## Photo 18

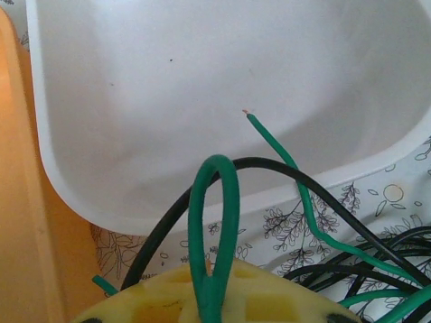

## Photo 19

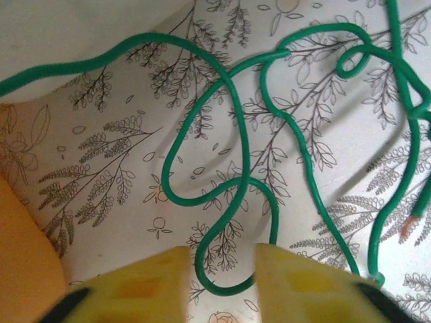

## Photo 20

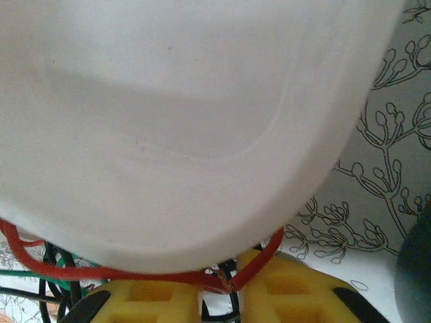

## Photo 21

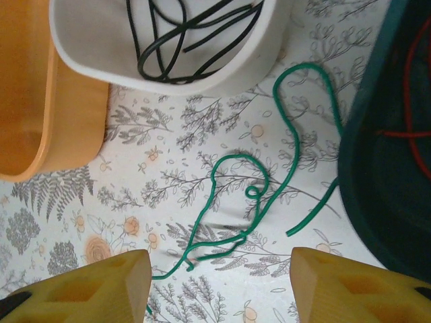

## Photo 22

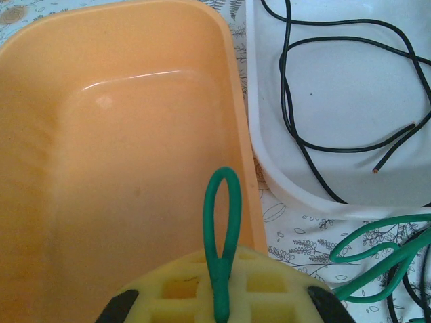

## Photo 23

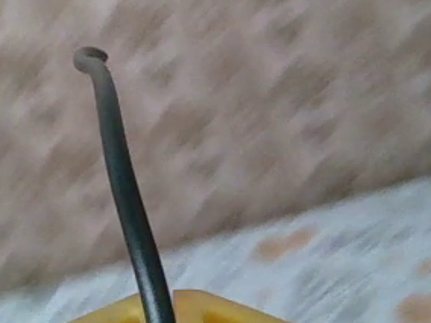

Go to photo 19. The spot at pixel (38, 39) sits 11.9 centimeters from the camera.
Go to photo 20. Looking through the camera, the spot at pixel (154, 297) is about 7.0 centimeters away.
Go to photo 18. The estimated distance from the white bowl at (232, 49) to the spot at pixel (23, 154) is 13.0 centimeters.
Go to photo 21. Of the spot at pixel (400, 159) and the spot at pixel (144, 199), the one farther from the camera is the spot at pixel (144, 199).
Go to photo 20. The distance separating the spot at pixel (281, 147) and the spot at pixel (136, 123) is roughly 7.0 centimeters.
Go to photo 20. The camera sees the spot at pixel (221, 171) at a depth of 11.7 centimeters.
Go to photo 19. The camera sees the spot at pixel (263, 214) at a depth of 11.2 centimeters.
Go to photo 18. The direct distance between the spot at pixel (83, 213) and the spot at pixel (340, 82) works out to 14.7 centimeters.
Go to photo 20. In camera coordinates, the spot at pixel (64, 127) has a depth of 13.7 centimeters.
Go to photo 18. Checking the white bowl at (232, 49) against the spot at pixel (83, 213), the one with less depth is the spot at pixel (83, 213).
